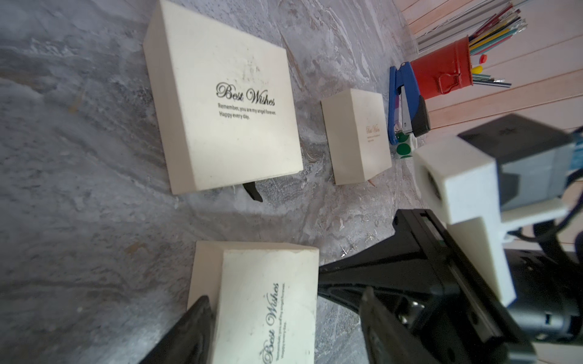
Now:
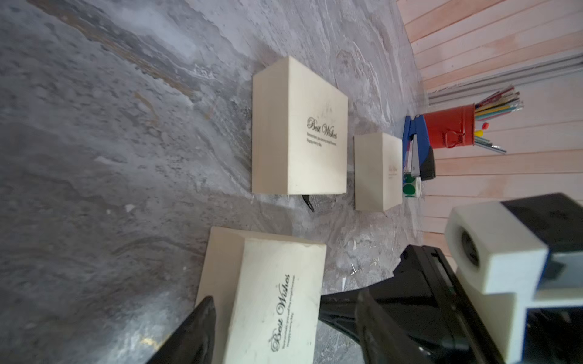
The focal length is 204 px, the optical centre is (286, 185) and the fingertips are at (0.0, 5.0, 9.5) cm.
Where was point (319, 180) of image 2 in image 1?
[252, 162]
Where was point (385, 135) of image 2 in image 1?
[355, 91]
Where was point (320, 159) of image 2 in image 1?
[251, 135]
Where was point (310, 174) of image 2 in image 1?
[234, 158]
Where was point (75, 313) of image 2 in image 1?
out of view
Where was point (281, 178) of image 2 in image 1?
[187, 172]
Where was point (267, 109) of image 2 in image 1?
[160, 84]
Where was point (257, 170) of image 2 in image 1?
[170, 166]
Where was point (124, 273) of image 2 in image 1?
out of view
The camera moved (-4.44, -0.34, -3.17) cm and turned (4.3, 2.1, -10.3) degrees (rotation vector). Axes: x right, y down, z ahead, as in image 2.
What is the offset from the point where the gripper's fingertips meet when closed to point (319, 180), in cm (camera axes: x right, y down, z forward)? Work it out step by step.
Match in image 1: (252, 162)
Lens distortion: small
Without the rotation = (252, 162) rotated by (-4.3, -2.1, 10.3) degrees = (248, 171)
Parallax in x = 248 - 319 = -71 px
Pixels from centre = 248 - 286 = -38 px
Depth = (focal length * move right - pixels from centre * move ahead) / parallax = (204 * (-4.44) - (-38) * (-3.17)) / (-71) = (-905.76 - 120.46) / (-71) = -1026.22 / (-71) = 14.5 cm
Right of the camera = (x - centre x) * depth / focal length = (319 - 286) * 14.5 / 204 = 2.3 cm
Down from the camera = (y - centre y) * depth / focal length = (180 - 185) * 14.5 / 204 = -0.4 cm
Offset = (right, down, depth) - fingertips = (2.3, -0.4, 14.5) - (0.0, 5.0, 9.5) = (2.3, -5.4, 5.0) cm
Between the fingers? no
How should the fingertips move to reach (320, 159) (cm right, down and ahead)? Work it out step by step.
Match in image 1: (251, 135)
Lens distortion: small
Without the rotation = (251, 135) rotated by (-4.3, -2.1, 10.3) degrees = (252, 145)
Parallax in x = 252 - 320 = -68 px
Pixels from centre = 252 - 286 = -34 px
Depth = (focal length * move right - pixels from centre * move ahead) / parallax = (204 * (-4.44) - (-34) * (-3.17)) / (-68) = (-905.76 - 107.78) / (-68) = -1013.54 / (-68) = 14.9 cm
Right of the camera = (x - centre x) * depth / focal length = (320 - 286) * 14.9 / 204 = 2.5 cm
Down from the camera = (y - centre y) * depth / focal length = (159 - 185) * 14.9 / 204 = -1.9 cm
Offset = (right, down, depth) - fingertips = (2.5, -1.9, 14.9) - (0.0, 5.0, 9.5) = (2.5, -6.9, 5.4) cm
Between the fingers? no
